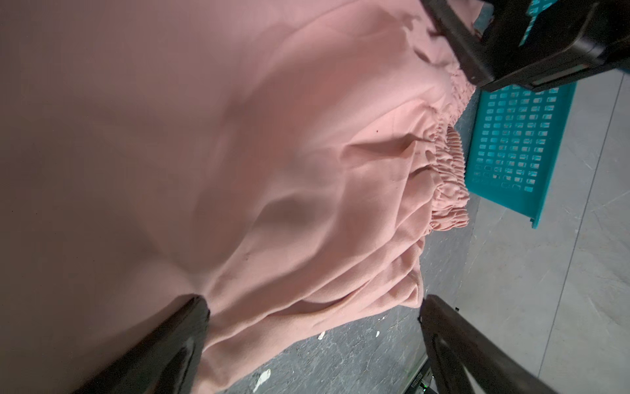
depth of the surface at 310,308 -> Looks like 13.1 centimetres.
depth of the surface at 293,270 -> Looks like 11.7 centimetres.
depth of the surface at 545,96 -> Looks like 29.5 centimetres.
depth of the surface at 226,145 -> Looks like 9.3 centimetres.
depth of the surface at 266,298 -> Looks like 11.0 centimetres.
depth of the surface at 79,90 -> Looks like 6.3 centimetres.
